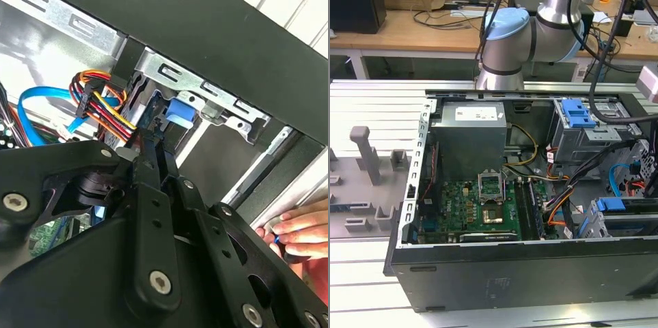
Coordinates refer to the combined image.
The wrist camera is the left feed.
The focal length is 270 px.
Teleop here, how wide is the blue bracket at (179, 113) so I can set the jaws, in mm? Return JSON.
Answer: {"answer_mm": 17}
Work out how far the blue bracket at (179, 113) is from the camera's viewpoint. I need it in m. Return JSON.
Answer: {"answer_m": 0.161}
